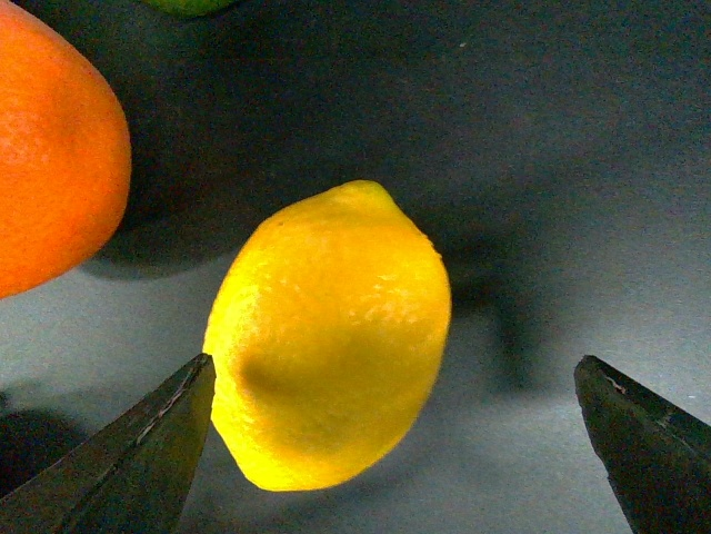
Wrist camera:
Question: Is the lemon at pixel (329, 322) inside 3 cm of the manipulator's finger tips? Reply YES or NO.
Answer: YES

